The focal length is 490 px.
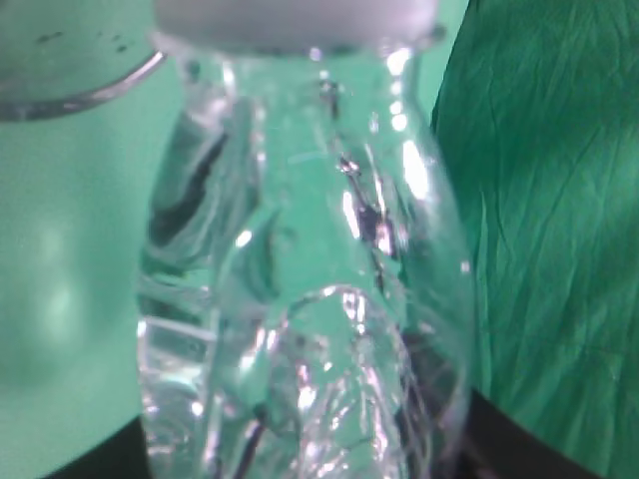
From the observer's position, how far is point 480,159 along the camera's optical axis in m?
0.449

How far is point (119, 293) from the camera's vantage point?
0.178 meters

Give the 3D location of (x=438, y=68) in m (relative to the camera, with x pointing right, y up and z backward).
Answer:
(0.105, 0.139, -0.442)

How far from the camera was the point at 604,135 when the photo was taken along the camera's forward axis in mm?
414

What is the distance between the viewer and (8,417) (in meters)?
0.149

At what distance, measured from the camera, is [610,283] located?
1.257 ft

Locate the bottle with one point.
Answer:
(300,300)

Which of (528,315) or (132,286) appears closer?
(132,286)

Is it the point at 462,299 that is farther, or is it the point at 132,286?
the point at 462,299

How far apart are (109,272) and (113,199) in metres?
0.026

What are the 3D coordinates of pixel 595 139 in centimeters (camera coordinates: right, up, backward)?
(23.0, 7.0, -41.5)

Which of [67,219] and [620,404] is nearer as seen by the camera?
[67,219]

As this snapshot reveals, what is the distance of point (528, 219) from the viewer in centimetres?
41.7

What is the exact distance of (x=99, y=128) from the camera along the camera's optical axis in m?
0.164

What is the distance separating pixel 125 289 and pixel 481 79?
0.406 meters

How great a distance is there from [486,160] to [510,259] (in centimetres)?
9.4

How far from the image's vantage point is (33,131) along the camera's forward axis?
0.146 m

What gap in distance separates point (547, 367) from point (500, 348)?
3.6cm
